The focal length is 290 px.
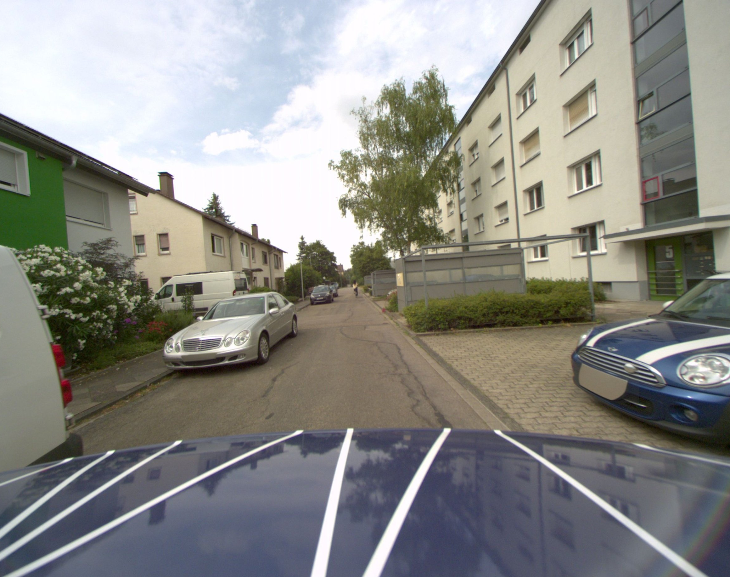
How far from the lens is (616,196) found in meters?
11.2

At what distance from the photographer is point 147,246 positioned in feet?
56.6

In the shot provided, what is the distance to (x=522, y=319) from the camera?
7.97 metres

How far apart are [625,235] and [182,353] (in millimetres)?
13638

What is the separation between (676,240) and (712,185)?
194 cm

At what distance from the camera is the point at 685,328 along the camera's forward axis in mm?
3302

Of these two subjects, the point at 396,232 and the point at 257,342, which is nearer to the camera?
the point at 257,342

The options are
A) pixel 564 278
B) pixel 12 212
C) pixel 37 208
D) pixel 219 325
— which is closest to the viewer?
pixel 219 325

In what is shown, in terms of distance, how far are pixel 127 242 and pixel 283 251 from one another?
938 inches

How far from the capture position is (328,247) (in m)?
66.0

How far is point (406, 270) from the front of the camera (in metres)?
10.7

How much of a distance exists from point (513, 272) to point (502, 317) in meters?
3.70

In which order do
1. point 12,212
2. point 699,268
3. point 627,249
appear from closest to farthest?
1. point 12,212
2. point 699,268
3. point 627,249

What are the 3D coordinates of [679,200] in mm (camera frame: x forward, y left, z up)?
(10784, -11168, 3144)

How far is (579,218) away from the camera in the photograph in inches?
515

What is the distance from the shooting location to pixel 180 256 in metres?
17.4

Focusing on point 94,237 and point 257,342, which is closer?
point 257,342

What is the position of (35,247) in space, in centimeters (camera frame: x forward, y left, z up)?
(722, 886, 108)

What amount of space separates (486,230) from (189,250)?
67.3ft

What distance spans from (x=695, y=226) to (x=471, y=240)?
1628cm

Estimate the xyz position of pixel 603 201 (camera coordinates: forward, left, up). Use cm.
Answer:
(1178, -939, 343)

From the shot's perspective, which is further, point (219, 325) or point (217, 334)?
point (219, 325)

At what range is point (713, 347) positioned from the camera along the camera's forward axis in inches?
107
